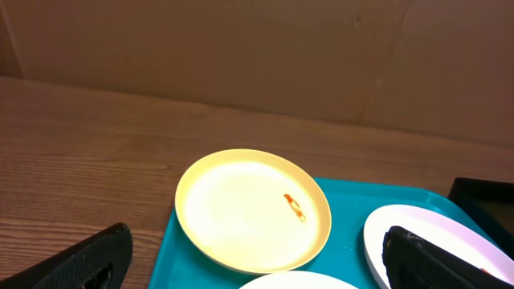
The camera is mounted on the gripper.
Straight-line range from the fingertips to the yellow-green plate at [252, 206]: 23.8 centimetres.
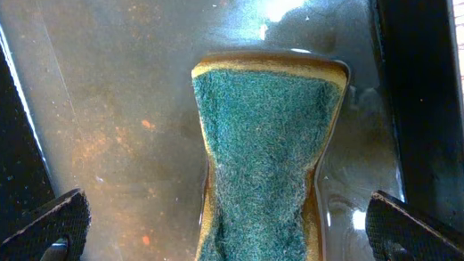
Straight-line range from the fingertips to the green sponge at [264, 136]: 2.7 centimetres.
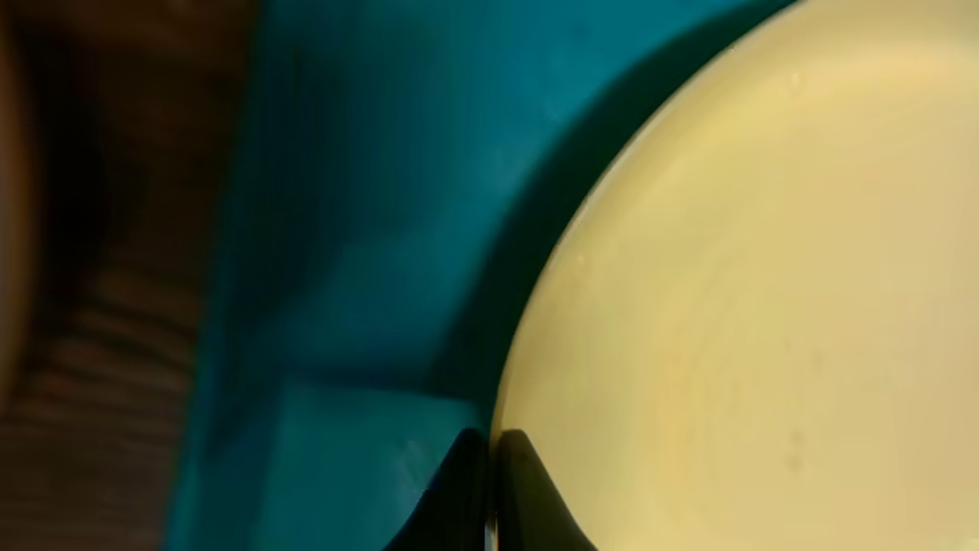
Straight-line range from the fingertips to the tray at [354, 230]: 5.0 centimetres.
